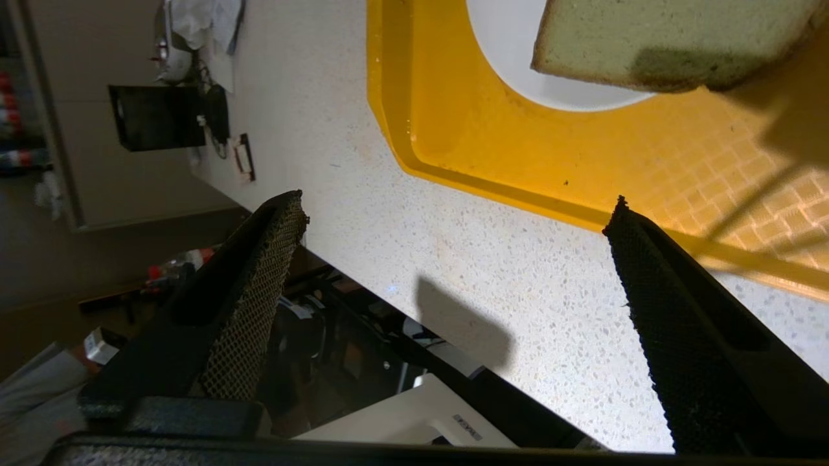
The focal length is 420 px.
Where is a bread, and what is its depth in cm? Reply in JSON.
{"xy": [667, 39], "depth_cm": 20.6}
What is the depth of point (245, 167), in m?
0.807
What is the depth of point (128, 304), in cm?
226.3
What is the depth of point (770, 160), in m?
0.211
